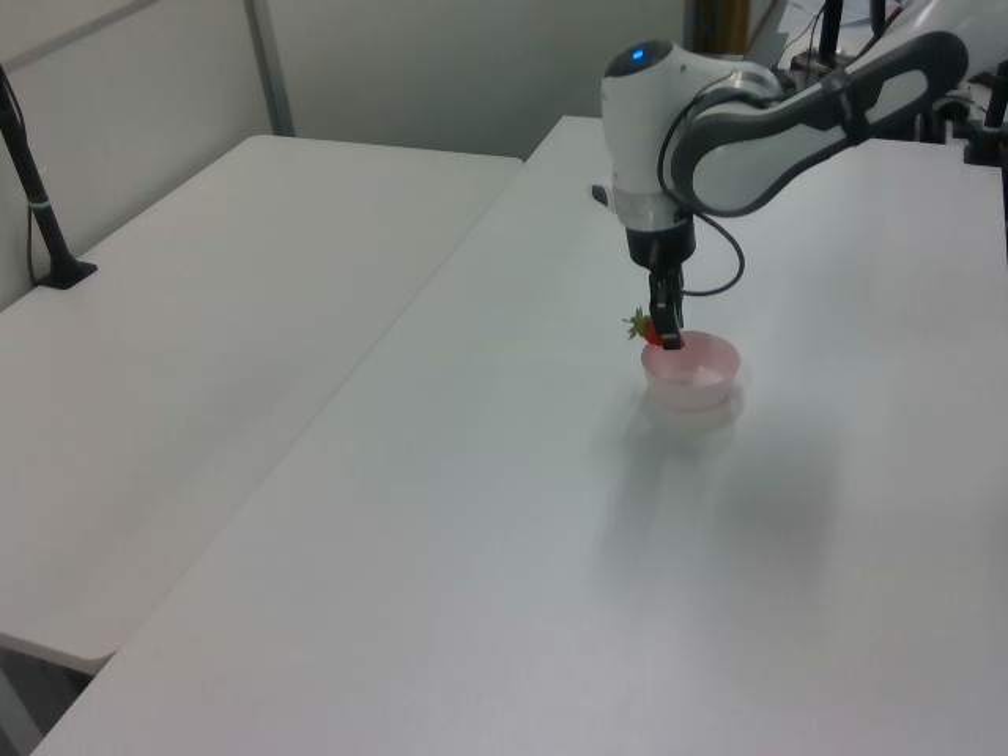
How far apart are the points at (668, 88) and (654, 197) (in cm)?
11.3
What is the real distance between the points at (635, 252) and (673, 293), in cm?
6.8
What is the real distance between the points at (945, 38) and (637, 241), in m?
0.362
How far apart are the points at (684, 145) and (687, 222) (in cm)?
16.9
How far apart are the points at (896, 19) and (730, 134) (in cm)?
16.3
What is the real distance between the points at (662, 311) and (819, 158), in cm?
26.0
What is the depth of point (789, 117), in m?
0.830
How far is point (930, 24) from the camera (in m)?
0.789
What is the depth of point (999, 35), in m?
0.794
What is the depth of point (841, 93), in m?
0.813
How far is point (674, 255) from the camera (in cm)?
104.2
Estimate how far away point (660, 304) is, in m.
1.054
